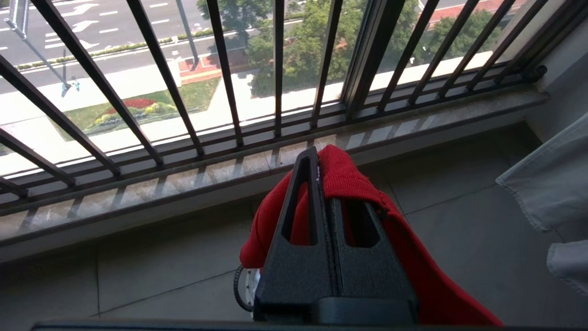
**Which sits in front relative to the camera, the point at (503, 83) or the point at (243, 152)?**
point at (243, 152)

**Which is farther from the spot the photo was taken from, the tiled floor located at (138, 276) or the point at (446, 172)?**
point at (446, 172)

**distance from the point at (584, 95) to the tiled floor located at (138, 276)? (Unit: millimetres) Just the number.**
1877

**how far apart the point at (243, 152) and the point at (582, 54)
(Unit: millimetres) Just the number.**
1279

